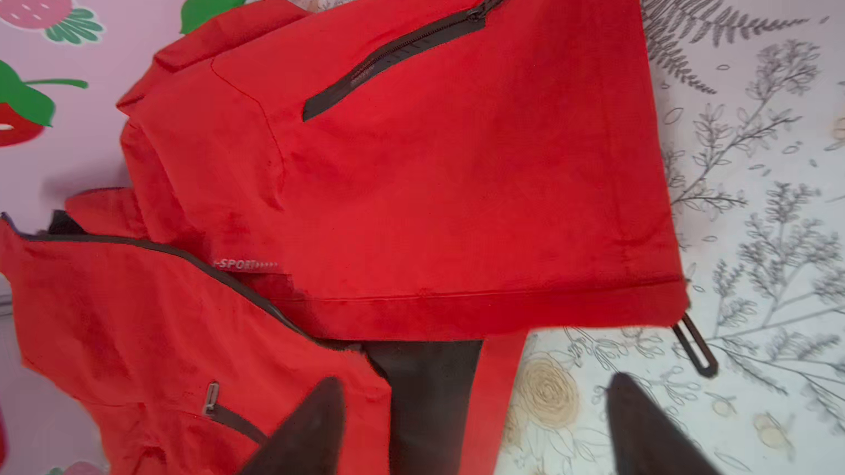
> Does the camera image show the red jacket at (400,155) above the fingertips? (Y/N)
Y.
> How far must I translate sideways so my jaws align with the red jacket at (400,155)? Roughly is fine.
2 in left, more or less.
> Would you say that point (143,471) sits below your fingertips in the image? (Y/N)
Y.
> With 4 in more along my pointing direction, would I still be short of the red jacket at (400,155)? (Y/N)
Y
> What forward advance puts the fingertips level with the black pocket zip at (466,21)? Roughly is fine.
It's 7 in.
